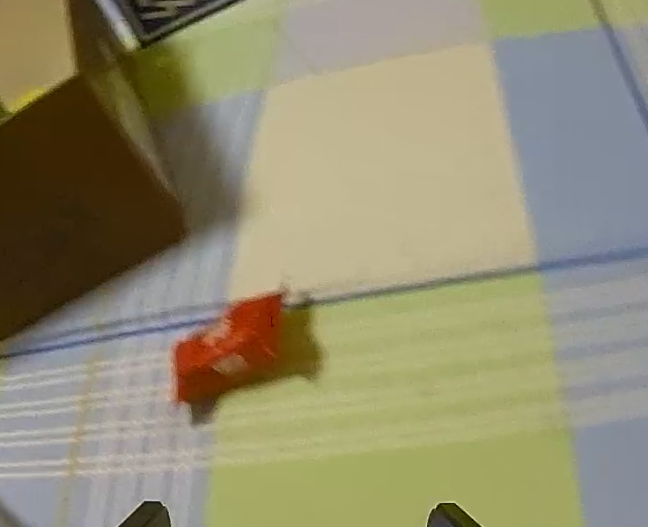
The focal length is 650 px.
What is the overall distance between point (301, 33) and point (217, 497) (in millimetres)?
325

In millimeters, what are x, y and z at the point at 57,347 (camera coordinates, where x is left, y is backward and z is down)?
(147, -341, 44)

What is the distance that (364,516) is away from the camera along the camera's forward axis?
0.778 ft

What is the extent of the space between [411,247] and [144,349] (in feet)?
0.463

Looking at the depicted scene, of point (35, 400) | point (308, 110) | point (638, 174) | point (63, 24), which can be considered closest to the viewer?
point (638, 174)

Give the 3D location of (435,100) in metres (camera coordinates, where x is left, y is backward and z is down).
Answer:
(-0.064, -0.369, -0.095)

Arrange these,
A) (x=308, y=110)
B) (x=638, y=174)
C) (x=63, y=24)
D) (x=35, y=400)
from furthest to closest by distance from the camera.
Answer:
(x=63, y=24)
(x=308, y=110)
(x=35, y=400)
(x=638, y=174)

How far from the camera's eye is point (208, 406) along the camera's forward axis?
0.289 metres

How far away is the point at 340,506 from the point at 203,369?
0.083m

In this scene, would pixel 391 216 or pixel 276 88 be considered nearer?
pixel 391 216

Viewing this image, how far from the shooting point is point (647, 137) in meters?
0.310

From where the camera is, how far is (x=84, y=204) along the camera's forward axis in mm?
315

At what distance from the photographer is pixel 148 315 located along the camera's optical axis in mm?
333

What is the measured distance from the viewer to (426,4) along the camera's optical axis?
431 mm

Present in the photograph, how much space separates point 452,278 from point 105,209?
17.4cm

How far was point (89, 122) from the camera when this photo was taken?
0.285 metres

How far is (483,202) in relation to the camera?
0.314 metres

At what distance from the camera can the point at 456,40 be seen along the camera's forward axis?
1.304ft

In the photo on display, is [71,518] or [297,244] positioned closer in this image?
[71,518]

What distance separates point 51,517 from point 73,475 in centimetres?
2.3

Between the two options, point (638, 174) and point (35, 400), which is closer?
point (638, 174)

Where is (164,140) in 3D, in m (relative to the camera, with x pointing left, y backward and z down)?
(0.104, -0.421, -0.083)

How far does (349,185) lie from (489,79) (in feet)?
0.357
